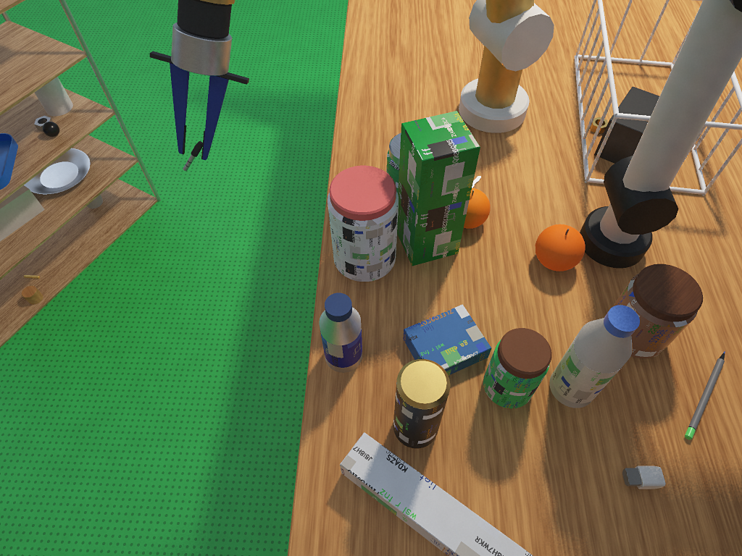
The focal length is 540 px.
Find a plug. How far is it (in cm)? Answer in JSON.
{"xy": [644, 477], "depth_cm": 59.3}
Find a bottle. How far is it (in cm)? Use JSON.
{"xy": [594, 357], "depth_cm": 56.0}
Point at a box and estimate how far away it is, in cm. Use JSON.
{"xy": [435, 185], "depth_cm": 64.9}
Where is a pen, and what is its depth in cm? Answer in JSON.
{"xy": [705, 397], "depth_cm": 65.4}
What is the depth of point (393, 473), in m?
0.58
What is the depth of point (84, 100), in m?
1.55
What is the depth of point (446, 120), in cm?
64.5
